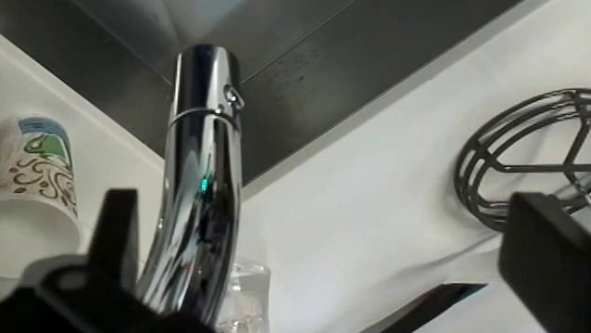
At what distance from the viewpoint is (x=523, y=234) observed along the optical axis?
16.1 cm

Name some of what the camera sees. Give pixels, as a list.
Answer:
- black wire stand (571, 167)

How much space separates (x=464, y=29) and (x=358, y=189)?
0.185 metres

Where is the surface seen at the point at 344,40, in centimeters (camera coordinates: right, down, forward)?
(5.0, -13.5, 73.6)

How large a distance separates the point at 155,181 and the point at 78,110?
10.3cm

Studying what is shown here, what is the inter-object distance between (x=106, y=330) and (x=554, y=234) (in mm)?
94

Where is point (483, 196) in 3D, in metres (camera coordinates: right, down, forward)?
(0.183, 0.029, 0.715)

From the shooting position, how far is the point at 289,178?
68.0cm

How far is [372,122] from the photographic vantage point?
2.147ft

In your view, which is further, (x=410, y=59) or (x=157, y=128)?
(x=157, y=128)

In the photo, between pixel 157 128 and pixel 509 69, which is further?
pixel 157 128

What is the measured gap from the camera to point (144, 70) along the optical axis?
74.5 centimetres

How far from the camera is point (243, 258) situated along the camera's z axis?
0.739 meters

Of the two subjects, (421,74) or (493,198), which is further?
(493,198)

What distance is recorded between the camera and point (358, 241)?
2.503 ft

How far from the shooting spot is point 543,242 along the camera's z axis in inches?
5.98

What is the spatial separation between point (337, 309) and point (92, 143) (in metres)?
0.405

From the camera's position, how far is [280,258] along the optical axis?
753mm
